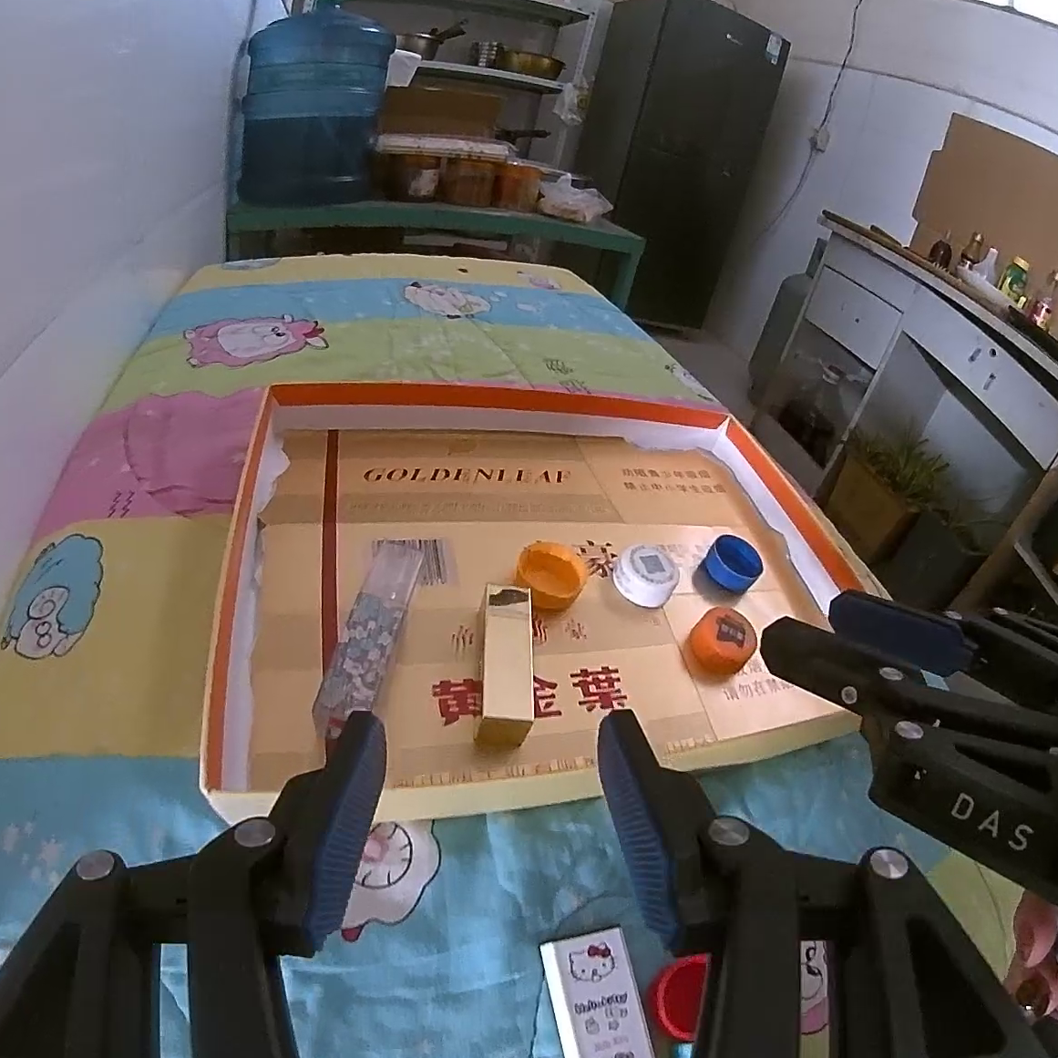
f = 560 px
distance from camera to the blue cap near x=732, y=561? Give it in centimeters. 27.9 centimeters.
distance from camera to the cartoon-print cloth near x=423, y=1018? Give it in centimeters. 12.4 centimeters.
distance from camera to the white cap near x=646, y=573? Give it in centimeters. 24.5 centimeters.
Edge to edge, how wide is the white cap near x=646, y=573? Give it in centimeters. 2.9 centimeters.
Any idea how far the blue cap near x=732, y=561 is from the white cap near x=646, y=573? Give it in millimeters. 67 millimeters.
